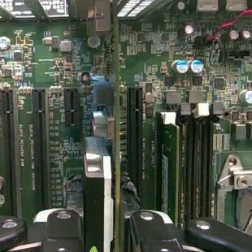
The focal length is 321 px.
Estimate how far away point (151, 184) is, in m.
0.216
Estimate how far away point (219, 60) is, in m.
0.211
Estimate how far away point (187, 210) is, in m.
0.216
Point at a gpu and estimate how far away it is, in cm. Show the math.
Pixel: (98, 186)
Opposite edges: (84, 207), (113, 207)
Apparent span = 113 - 84 = 29 px
Physical span ≈ 1.2 cm
Distance from the camera = focal length · physical span / apparent span = 321 · 1.2 / 29 = 13.3 cm
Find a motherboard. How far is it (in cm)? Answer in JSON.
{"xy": [67, 97], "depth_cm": 20.8}
